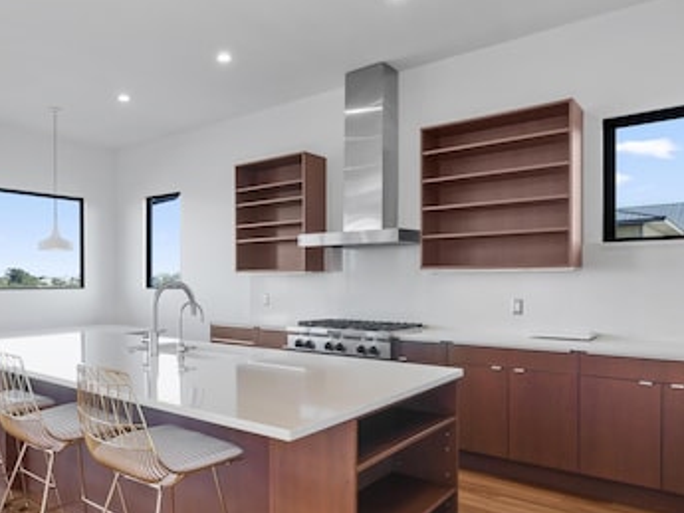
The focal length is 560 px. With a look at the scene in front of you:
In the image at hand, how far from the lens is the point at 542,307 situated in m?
4.30

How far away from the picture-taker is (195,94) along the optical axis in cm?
517

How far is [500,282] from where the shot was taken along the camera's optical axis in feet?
14.6

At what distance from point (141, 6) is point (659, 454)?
4.02 metres

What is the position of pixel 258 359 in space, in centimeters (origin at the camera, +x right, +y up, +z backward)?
(-43, -52, -273)

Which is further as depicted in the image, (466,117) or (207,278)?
(207,278)

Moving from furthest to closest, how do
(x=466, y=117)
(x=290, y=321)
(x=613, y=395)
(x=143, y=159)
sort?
1. (x=143, y=159)
2. (x=290, y=321)
3. (x=466, y=117)
4. (x=613, y=395)

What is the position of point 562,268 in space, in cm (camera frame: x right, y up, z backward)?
(139, -10, -405)

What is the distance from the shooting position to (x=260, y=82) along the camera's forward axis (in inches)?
196

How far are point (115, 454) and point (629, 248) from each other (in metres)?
3.52

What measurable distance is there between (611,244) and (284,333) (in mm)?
2533

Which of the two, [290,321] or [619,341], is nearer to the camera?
[619,341]

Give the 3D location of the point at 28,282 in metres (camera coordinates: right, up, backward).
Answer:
(-3.69, -0.29, -5.97)

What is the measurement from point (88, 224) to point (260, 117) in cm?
270

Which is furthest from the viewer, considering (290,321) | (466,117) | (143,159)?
(143,159)

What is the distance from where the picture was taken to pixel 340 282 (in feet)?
17.0

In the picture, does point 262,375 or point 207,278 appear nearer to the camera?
point 262,375

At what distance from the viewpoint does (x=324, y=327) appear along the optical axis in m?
4.60

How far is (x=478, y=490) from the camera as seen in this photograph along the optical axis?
3.63m

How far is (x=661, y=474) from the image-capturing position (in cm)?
340

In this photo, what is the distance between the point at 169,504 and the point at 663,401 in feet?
8.90

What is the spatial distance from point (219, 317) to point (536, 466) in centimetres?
350

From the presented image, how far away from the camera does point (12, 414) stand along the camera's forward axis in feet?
7.08
